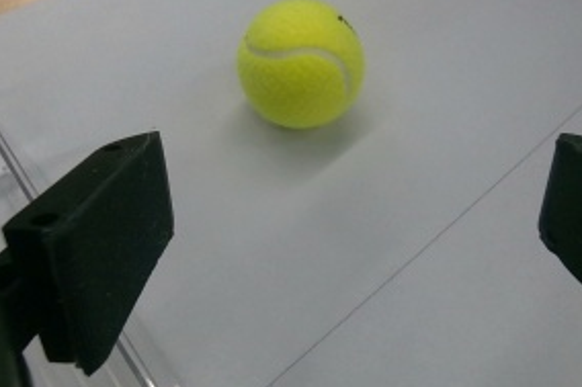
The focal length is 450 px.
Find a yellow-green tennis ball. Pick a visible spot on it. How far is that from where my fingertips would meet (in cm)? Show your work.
Where the fingertips would meet: pixel (347, 175), depth ~ 10.8 cm
Yellow-green tennis ball: pixel (300, 52), depth ~ 20.5 cm
Ahead = object depth - fingertip depth = 20.5 - 10.8 = 9.7 cm
Right of the fingertips ~ -1.8 cm
Down from the fingertips ~ -6.1 cm
Total distance = sqrt(ahead**2 + right**2 + down**2) = sqrt(9.7**2 + (-1.8)**2 + (-6.1)**2) = 11.6 cm
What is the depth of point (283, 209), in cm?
22.9
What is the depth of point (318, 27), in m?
0.21
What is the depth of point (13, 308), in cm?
6.4
